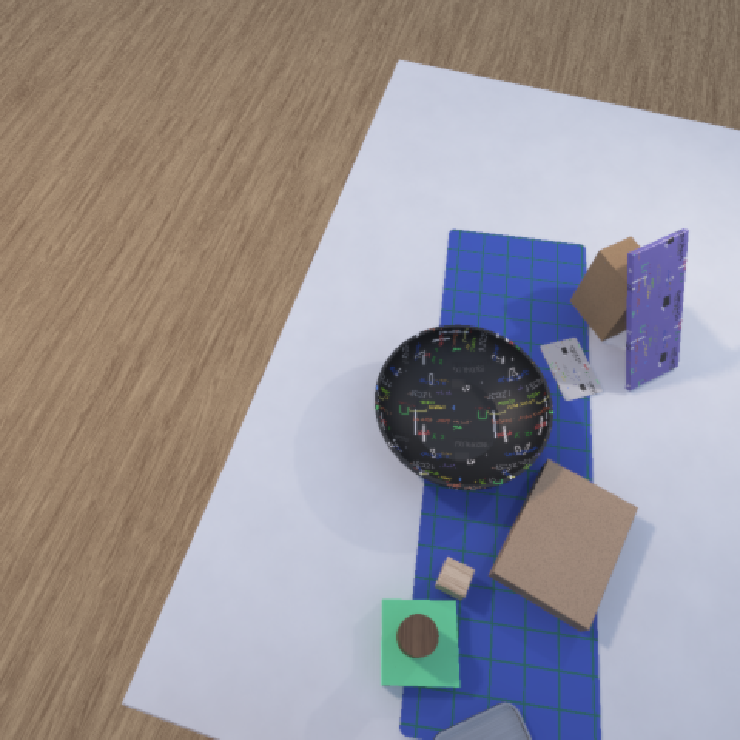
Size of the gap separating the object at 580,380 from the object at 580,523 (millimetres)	100
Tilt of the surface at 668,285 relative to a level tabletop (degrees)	58
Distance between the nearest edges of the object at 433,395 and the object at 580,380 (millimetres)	60
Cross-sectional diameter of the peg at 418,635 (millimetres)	40
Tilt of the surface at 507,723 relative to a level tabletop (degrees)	1
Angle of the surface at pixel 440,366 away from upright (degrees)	56
